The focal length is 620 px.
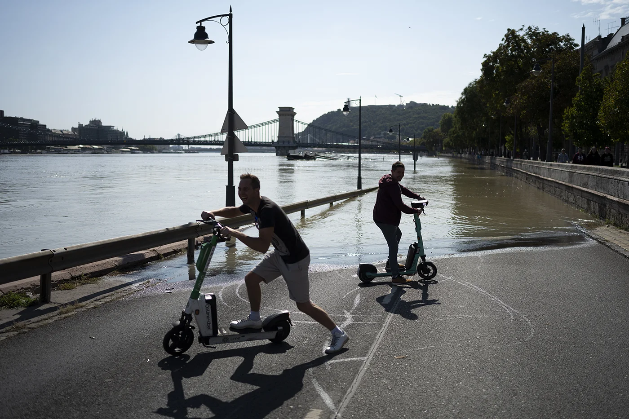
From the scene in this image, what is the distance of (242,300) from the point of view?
7266 millimetres

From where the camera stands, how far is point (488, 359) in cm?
508

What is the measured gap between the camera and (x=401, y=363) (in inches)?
196

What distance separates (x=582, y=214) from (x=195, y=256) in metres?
13.0

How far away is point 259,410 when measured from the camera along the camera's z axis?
4.04 m

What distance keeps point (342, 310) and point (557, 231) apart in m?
10.0

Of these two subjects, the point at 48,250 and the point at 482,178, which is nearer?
the point at 48,250

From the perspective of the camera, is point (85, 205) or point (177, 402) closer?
point (177, 402)

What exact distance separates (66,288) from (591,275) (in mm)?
7164

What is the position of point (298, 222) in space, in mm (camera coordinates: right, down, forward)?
(-451, 379, 18031)

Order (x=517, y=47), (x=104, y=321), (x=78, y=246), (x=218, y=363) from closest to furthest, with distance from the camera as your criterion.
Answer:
(x=218, y=363) → (x=104, y=321) → (x=78, y=246) → (x=517, y=47)

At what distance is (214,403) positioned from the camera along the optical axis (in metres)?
4.16

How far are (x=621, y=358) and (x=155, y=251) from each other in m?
7.87

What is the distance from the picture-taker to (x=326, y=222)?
18000mm

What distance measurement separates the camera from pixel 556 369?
4.84 meters

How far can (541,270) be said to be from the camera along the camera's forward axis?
9.40 metres

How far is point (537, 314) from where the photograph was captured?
21.6 feet

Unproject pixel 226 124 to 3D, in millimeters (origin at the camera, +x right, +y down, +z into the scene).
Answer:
(-2186, -2103, 15352)

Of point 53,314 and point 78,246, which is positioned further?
point 78,246

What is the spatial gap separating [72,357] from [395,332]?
2.88 metres

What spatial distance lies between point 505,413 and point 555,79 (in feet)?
165

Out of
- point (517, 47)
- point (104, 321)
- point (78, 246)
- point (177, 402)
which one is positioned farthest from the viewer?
point (517, 47)

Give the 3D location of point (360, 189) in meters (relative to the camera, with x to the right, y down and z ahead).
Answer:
(2.35, -1.03, 31.64)
